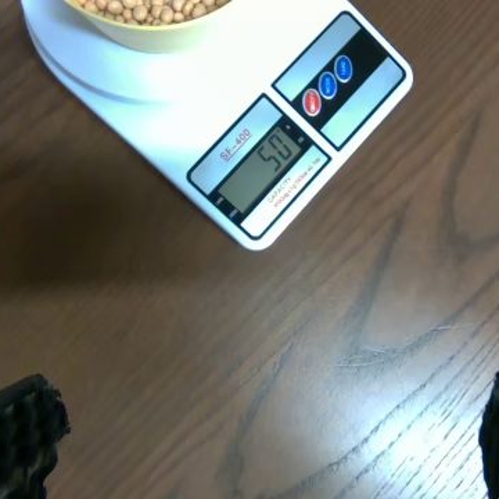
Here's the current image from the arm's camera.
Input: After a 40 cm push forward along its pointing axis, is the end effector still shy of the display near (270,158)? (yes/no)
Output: no
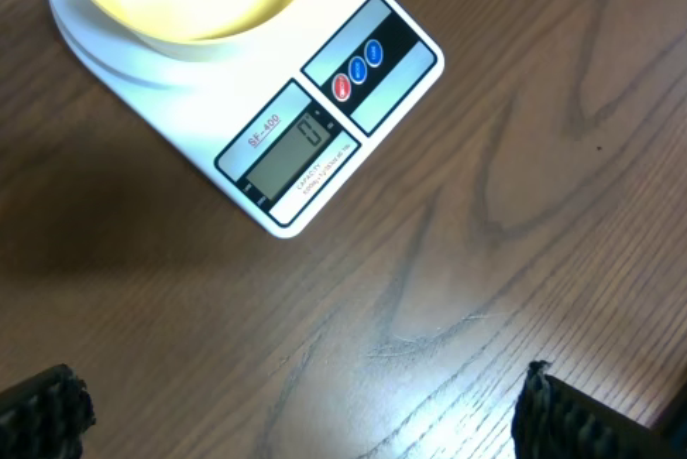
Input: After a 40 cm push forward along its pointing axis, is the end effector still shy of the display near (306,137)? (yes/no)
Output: no
